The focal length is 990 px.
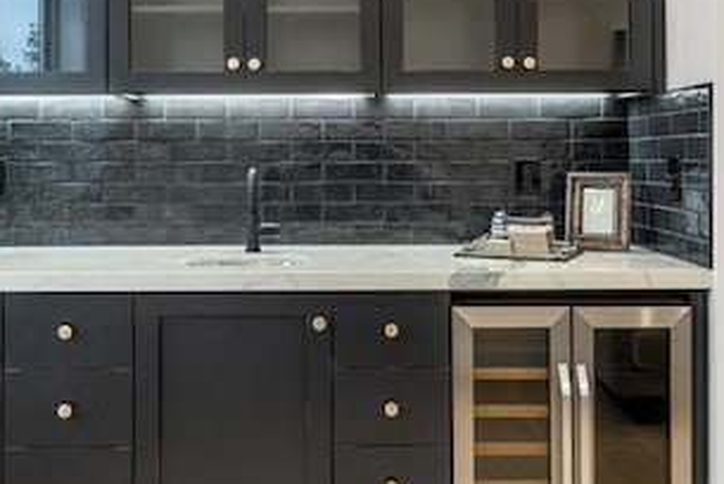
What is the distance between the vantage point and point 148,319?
249 centimetres

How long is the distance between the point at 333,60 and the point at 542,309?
91 cm

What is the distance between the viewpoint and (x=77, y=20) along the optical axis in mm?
2741

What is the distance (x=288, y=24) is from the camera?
2754mm

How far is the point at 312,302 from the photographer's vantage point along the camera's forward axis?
8.17 feet

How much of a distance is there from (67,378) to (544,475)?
3.98 ft

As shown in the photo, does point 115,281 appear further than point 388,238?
No

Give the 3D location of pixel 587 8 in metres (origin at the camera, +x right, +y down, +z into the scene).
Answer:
(0.64, -0.66, 2.74)

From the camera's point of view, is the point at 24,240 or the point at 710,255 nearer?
the point at 710,255

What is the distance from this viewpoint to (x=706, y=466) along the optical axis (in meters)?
2.53

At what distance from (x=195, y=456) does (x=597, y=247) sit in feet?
4.27

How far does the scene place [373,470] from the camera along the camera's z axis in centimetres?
253

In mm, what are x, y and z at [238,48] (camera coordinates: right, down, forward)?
(-349, -547, 2750)

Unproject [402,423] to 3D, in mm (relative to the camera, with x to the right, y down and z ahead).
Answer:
(100, 449, 2517)

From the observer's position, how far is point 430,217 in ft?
10.3

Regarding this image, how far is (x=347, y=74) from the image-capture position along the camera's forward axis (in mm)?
2762

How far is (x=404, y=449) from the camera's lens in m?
2.52

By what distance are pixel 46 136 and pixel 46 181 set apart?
14 cm

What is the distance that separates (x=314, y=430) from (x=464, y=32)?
1.17 metres

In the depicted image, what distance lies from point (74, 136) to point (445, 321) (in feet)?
4.55
